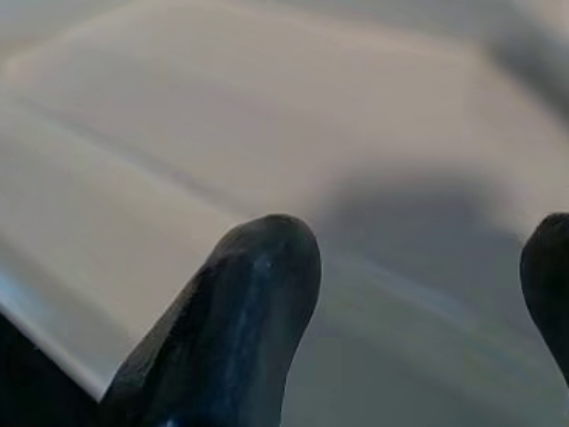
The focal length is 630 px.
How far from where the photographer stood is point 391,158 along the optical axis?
0.14 metres

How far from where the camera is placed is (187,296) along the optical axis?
0.08 meters

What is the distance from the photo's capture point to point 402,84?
0.14m

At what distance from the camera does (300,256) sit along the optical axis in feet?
0.30

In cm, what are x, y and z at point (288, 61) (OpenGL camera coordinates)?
(0.1, 4.1, -16.6)

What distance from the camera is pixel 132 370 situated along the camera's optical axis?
0.07 metres

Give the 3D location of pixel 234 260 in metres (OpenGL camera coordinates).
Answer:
(-0.006, -0.006, -0.078)

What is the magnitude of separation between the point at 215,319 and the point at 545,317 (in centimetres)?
5.3

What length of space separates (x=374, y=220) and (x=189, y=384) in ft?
0.26

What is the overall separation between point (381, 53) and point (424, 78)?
1.4 cm

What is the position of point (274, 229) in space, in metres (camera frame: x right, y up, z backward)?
(-0.001, -0.002, -0.089)

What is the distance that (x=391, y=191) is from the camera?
0.451 ft

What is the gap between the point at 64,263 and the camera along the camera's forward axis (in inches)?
7.25

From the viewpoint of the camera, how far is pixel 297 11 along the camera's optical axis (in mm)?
169

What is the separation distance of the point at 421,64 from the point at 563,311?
7.6 cm

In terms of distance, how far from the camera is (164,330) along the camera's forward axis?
71mm
